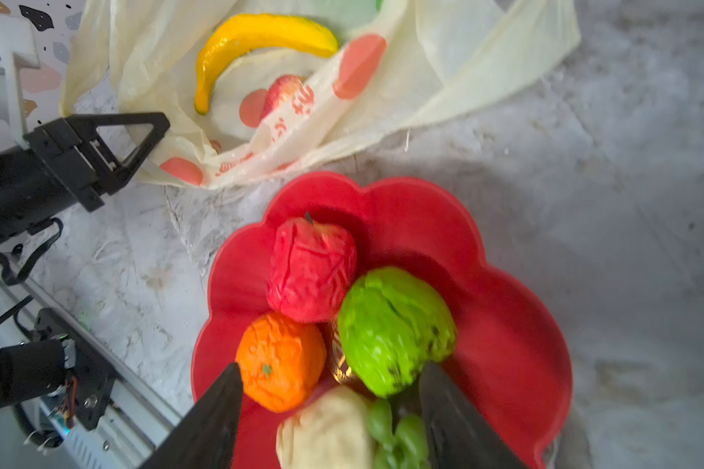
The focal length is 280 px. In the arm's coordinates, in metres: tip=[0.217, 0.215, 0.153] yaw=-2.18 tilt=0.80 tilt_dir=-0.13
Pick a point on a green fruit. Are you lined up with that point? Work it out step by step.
Green fruit: at (396, 328)
Spot straight below the gripper: (385, 343)
Offset right in the image ≈ 0.006 m
Offset up in the image ≈ 0.007 m
Image right, in the arm's axes = (cos(yaw), sin(yaw)) = (cos(-2.18), sin(-2.18)) = (-0.572, -0.820)
Image up, in the arm's axes = (-sin(yaw), cos(yaw)) = (0.820, -0.572)
Move = offset right · image right + offset up · image up = 0.006 · (-0.572, -0.820) + 0.007 · (0.820, -0.572) = (0.002, -0.009) m
Goal = tip + move = (0.217, 0.215) + (0.002, -0.009) = (0.219, 0.206) m
Length of the move = √(0.002² + (-0.009)²) = 0.009 m
Lined up (within 0.02 m)? 0.009 < 0.02, so yes
